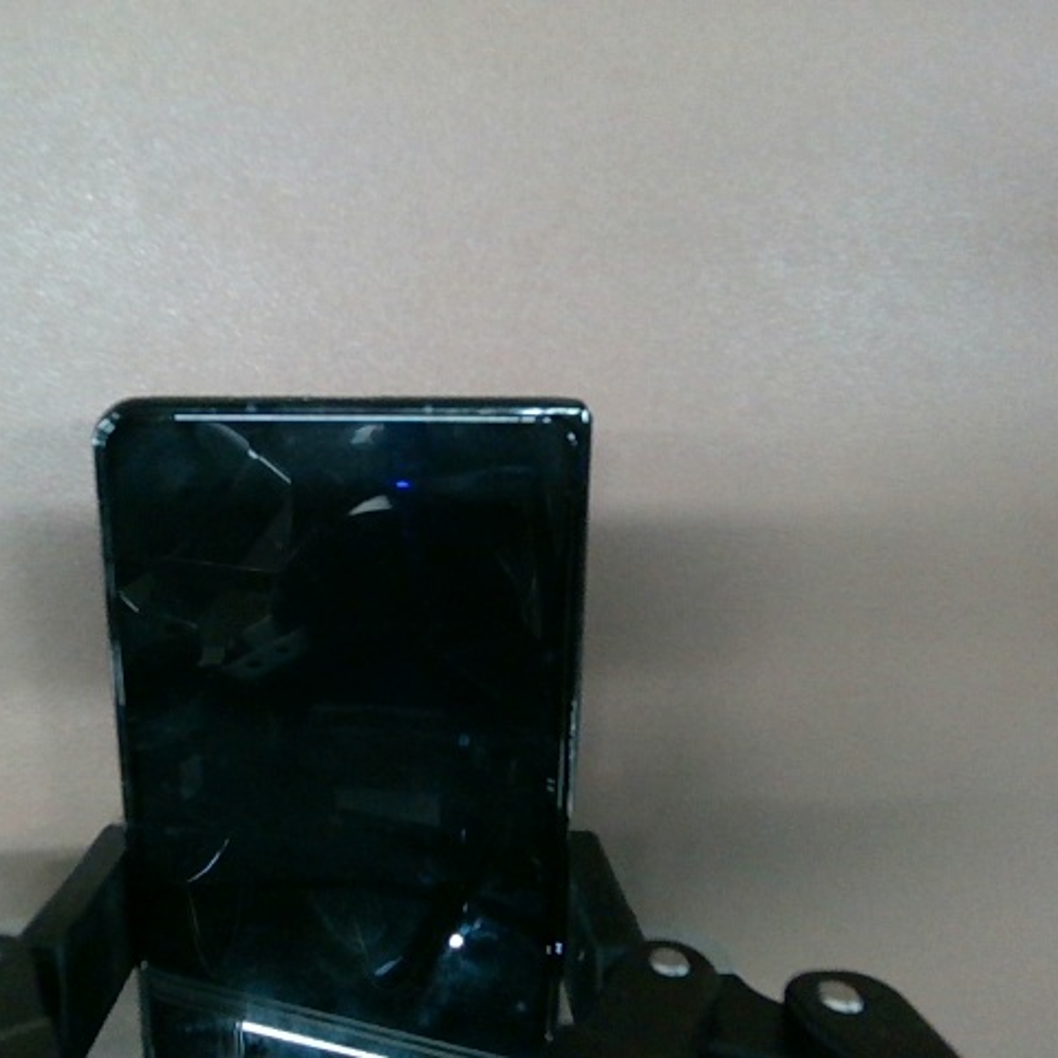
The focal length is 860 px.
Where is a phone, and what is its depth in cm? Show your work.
Pixel: (344, 578)
Edge pixels: (120, 726), (574, 726)
Apparent span = 574 - 120 = 454 px
Actual span ≈ 6.7 cm
Distance from the camera = focal length * actual span / apparent span = 860 * 6.7 / 454 = 12.7 cm
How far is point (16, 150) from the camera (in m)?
0.140
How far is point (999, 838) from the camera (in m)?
0.184
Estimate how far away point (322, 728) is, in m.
0.124
